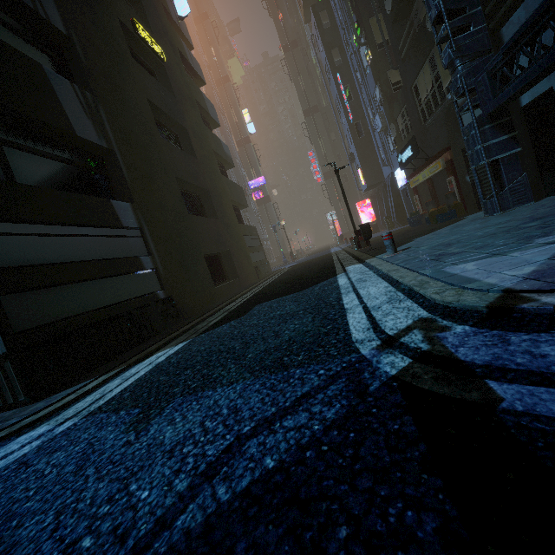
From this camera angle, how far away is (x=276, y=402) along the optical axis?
1.80 meters

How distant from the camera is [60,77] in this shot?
6.47 metres

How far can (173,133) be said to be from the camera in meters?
13.0

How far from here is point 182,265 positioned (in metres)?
9.01

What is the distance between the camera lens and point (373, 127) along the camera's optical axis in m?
22.0

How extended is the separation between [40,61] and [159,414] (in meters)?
9.11

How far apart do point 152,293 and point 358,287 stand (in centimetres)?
536

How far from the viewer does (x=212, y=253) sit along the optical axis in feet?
42.1

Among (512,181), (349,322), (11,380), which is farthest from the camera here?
(512,181)

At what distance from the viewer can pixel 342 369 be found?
1.94m

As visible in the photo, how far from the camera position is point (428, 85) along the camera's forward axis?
38.5ft

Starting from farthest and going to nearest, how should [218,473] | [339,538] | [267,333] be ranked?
[267,333] > [218,473] > [339,538]

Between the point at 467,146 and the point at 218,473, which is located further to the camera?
the point at 467,146

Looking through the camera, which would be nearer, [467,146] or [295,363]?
[295,363]

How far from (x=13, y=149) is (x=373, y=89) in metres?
20.3

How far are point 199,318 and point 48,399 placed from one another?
3790 mm

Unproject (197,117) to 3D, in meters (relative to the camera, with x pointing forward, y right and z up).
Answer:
(15.26, -4.41, 8.80)

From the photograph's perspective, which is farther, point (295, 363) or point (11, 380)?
point (11, 380)

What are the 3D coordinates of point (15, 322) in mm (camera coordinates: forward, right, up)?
(4145, -3918, -667)

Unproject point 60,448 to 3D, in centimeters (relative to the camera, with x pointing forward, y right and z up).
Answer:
(224, -175, -138)

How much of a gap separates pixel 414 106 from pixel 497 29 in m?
6.19

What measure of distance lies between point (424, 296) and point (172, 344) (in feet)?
14.0

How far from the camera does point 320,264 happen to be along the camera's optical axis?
485 inches
